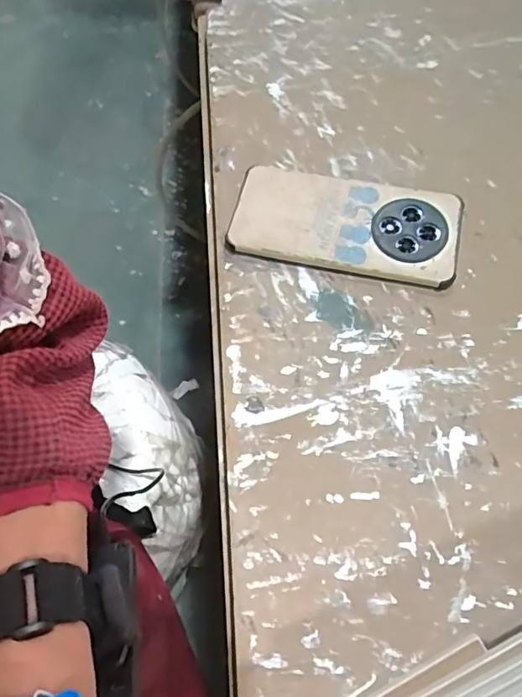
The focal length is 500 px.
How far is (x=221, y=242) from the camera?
38.2 centimetres

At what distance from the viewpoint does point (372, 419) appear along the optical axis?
1.058 ft

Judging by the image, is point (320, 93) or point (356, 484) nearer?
point (356, 484)

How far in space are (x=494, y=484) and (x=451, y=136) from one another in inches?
10.75

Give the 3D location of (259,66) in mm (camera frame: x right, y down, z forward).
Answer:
(-1, -251, 450)

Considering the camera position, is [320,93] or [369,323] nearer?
[369,323]

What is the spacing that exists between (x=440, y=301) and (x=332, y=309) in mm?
75

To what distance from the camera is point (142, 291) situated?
1.304 metres

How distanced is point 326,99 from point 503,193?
16.8cm

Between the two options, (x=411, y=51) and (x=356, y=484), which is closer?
(x=356, y=484)

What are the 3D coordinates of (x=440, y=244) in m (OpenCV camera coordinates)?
(0.127, -0.074, 0.358)

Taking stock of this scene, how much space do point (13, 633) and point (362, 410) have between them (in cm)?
22.1

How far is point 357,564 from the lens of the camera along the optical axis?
28.9 centimetres

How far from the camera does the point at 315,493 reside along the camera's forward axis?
30.6 centimetres

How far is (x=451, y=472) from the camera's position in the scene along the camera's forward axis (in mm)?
306

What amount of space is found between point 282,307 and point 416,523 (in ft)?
0.537

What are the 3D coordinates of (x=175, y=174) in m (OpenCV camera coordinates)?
(-0.242, -0.496, 1.437)

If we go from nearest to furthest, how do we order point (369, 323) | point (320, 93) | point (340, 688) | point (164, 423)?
point (340, 688) → point (369, 323) → point (320, 93) → point (164, 423)

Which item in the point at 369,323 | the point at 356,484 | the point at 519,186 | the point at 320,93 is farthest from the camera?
the point at 320,93

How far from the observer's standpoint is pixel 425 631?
275 mm

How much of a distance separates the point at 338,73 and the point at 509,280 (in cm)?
24.1

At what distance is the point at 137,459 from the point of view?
492mm

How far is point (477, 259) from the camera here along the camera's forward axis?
366mm
